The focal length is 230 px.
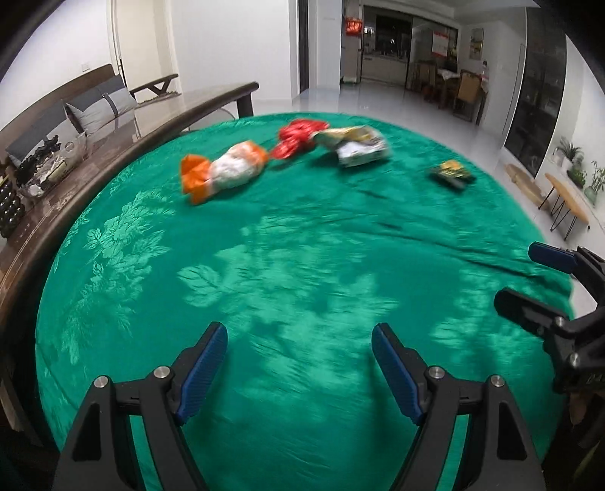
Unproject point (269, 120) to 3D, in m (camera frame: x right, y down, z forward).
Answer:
(-0.057, -0.276, 0.390)

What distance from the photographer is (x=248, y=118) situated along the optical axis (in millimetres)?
404

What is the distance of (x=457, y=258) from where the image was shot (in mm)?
162

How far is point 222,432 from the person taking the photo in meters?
0.094

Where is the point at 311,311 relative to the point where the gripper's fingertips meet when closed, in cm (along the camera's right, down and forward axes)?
(0.8, -0.4, 1.1)

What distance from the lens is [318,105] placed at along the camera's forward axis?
2.008 meters

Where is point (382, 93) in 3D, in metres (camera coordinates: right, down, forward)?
(1.364, -2.739, 2.853)

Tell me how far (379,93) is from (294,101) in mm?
1685

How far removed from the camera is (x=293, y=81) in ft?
6.415

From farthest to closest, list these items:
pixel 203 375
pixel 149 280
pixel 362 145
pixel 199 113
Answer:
pixel 199 113, pixel 362 145, pixel 149 280, pixel 203 375

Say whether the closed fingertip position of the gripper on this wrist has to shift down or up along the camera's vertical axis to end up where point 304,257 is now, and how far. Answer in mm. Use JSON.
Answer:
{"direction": "up", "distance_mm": 38}

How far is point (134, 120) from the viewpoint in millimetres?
525

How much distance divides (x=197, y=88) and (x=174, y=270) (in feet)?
9.758

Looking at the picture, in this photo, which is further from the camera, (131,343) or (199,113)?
(199,113)

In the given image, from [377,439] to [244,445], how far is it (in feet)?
0.229

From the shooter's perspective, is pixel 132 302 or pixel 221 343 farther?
pixel 132 302

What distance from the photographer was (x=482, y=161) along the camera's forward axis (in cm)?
141.2

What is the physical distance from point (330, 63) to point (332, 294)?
12.533ft

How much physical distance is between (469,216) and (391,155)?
0.465 feet

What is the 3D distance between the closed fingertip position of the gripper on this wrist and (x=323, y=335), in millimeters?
17

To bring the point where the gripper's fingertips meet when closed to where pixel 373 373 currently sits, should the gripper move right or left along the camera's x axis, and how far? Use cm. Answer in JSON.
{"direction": "right", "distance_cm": 4.2}

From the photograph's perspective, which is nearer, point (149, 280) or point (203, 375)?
point (203, 375)

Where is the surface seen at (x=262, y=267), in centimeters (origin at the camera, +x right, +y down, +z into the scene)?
(-2.6, 0.5, 16.4)

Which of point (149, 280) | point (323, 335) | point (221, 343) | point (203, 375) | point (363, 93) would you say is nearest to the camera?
point (203, 375)

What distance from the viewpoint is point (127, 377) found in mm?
107

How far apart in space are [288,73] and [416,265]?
2554 millimetres

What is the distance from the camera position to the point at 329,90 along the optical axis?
8.701 feet
